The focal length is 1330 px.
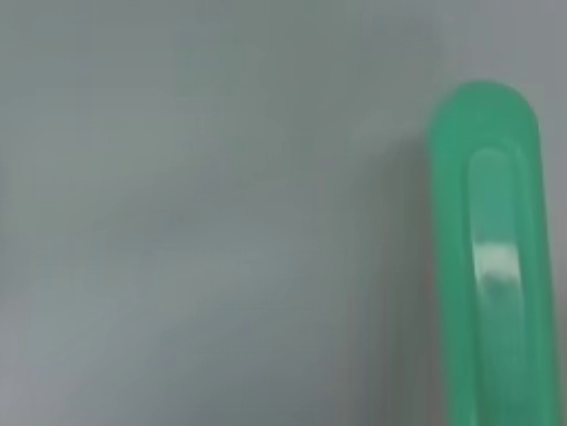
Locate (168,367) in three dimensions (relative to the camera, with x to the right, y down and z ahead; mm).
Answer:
(-18, 25, 213)

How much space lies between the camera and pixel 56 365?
21.1 cm

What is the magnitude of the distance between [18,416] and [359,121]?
73 millimetres

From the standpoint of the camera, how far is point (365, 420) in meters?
0.215

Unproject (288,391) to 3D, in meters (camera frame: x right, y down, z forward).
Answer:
(0.001, 0.028, 0.214)

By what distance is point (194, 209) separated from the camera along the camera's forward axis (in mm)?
217

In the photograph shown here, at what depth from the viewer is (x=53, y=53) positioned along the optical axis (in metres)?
0.218

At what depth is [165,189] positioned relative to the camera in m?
0.217

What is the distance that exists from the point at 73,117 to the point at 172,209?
0.074 ft

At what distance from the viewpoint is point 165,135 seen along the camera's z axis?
21.8cm

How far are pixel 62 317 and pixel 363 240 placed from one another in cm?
5.0

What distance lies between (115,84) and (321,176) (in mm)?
37

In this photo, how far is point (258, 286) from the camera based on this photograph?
0.708 feet

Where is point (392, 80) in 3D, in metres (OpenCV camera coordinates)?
(0.018, -0.022, 0.222)

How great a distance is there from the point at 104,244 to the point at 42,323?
0.052ft

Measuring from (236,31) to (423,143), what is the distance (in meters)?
0.036

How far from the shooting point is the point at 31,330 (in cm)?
21.2

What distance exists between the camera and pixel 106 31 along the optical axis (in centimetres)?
21.9
